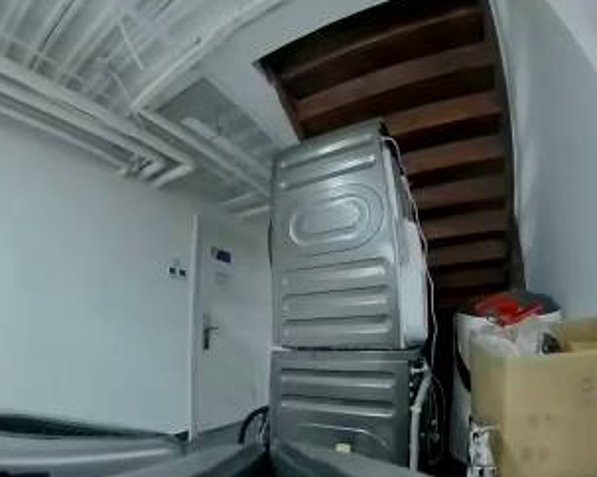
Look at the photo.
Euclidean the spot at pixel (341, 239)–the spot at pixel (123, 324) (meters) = 1.84
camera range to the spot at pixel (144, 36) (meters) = 1.54
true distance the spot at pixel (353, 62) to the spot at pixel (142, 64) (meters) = 1.31
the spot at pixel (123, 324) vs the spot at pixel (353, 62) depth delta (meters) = 0.29
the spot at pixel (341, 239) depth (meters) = 1.05
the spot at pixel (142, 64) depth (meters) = 1.70
